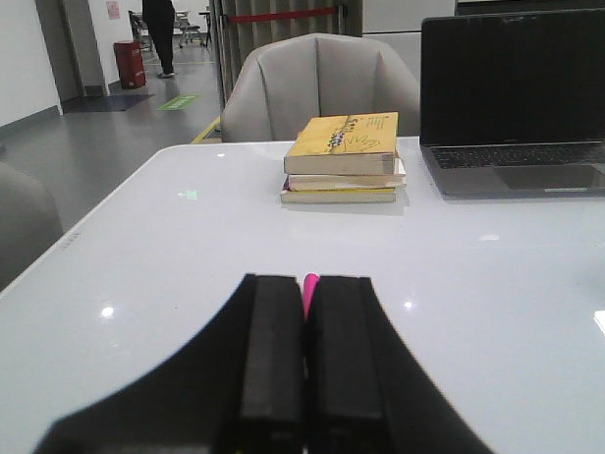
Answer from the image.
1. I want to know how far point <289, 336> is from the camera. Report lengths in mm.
91 mm
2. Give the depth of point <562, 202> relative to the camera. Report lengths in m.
0.600 m
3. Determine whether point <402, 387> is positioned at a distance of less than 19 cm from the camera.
yes
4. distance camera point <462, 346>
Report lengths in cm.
38.2 cm
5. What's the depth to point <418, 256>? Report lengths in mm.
507 mm
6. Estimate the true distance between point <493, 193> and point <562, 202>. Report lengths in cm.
8.0 cm
